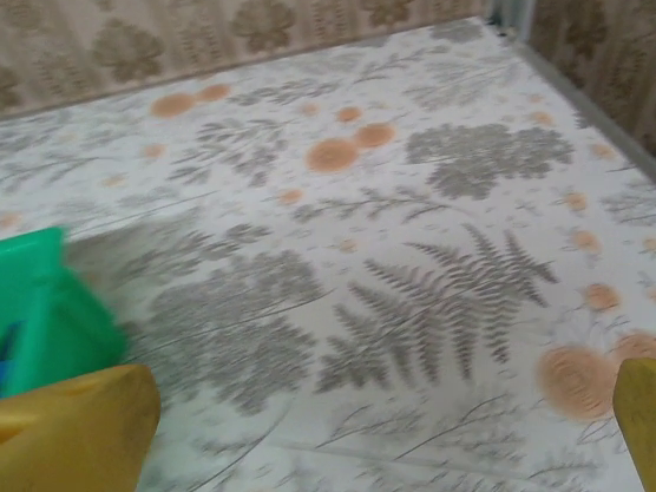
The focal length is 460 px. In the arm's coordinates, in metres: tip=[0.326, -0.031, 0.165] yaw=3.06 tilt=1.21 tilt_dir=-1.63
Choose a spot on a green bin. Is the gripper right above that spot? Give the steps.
Green bin: pixel (47, 303)
Going straight down, the gripper lands: below the picture
Gap right in the picture ~ -0.156 m
Gap up in the picture ~ 0.074 m
Picture right, in the arm's axes = (cos(yaw), sin(yaw)) = (cos(3.06), sin(3.06)) = (-0.997, 0.082)
Picture up, in the arm's axes = (-sin(yaw), cos(yaw)) = (-0.082, -0.997)
Move = gap right * picture right + gap up * picture up = -0.156 * (-0.997, 0.082) + 0.074 * (-0.082, -0.997) = (0.149, -0.087) m
New position = tip + move = (0.326, -0.031) + (0.149, -0.087) = (0.475, -0.118) m
Length of the move = sqrt(0.149**2 + (-0.087)**2) = 0.173 m
Lined up (within 0.02 m)? 0.173 >= 0.02, so no
